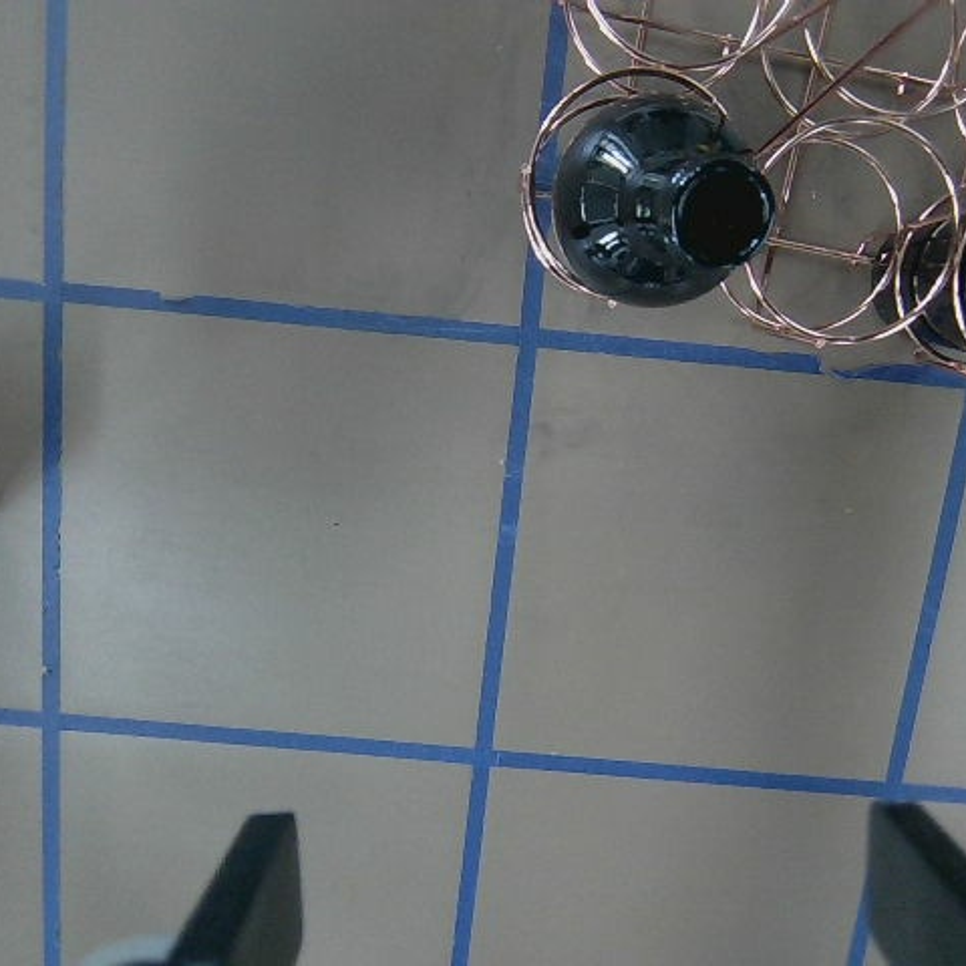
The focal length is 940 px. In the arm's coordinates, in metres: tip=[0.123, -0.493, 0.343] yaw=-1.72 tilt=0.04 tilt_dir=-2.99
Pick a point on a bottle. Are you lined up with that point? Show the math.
Bottle: at (661, 202)
Going straight down, the gripper lands at: (522, 494)
Gap right in the picture ≈ 0.031 m
Gap up in the picture ≈ 0.115 m
Picture right, in the arm's axes = (cos(yaw), sin(yaw)) = (cos(-1.72), sin(-1.72)) = (-0.149, -0.989)
Picture up, in the arm's axes = (-sin(yaw), cos(yaw)) = (0.989, -0.149)
Move = gap right × picture right + gap up × picture up = 0.031 × (-0.149, -0.989) + 0.115 × (0.989, -0.149) = (0.109, -0.048) m
New position = tip + move = (0.123, -0.493) + (0.109, -0.048) = (0.232, -0.541) m
Distance to move = √(0.109² + (-0.048)²) = 0.119 m
Lined up (within 0.02 m)? 0.119 ≥ 0.02, so no
